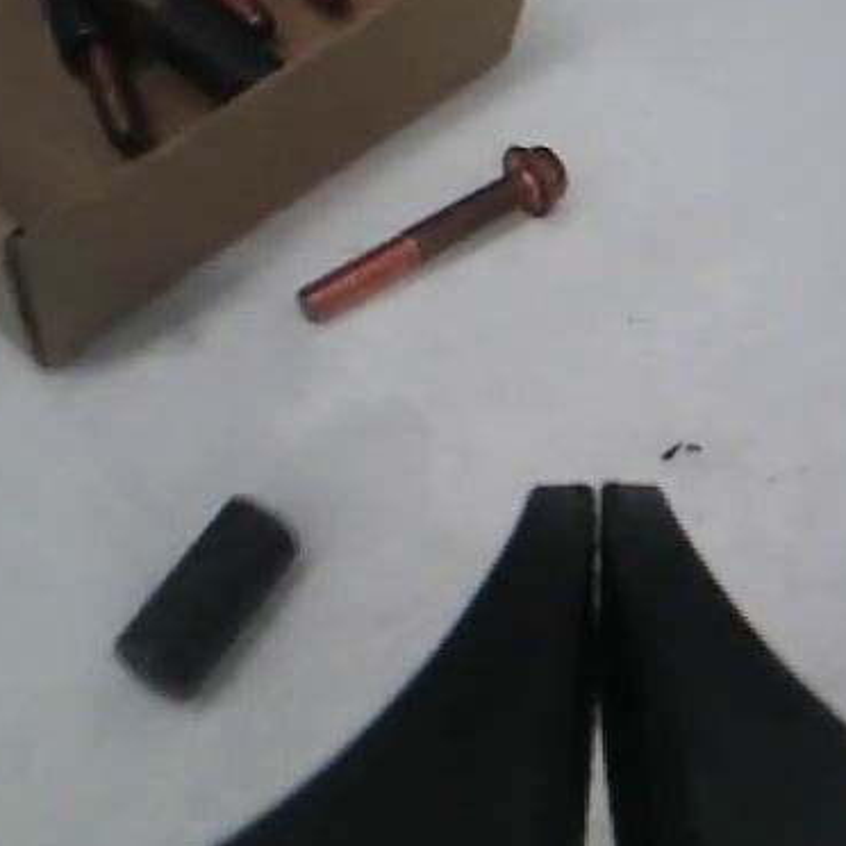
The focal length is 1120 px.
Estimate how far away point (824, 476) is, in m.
0.278
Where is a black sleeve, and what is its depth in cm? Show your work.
Location: (205, 596)
Edge pixels: (171, 568), (249, 631)
Size in the image = √((249 − 171)² + (631 − 568)²) = 100 px
Real size ≈ 2.0 cm
Depth = focal length × real size / size in the image = 1120 × 2.0 / 100 = 22.4 cm
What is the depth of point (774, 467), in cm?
27.6
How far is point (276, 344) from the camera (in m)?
0.265
